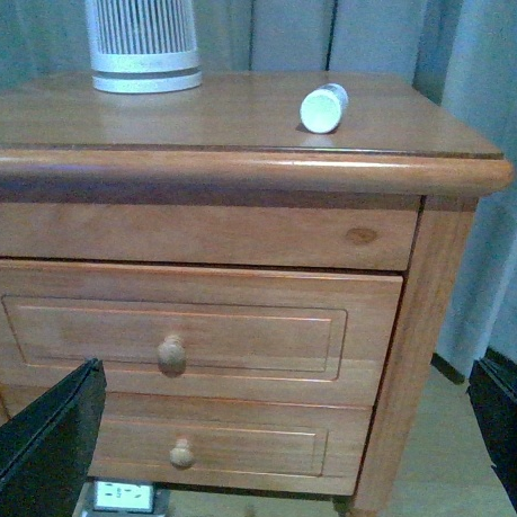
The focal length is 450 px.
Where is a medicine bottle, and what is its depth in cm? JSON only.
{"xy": [322, 108], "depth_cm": 32.5}
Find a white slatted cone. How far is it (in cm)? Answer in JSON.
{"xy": [141, 44], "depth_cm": 47.6}
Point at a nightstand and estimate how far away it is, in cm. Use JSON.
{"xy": [224, 170], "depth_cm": 30.2}
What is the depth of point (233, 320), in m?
0.385
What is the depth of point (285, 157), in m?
0.300
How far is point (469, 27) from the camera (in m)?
0.542
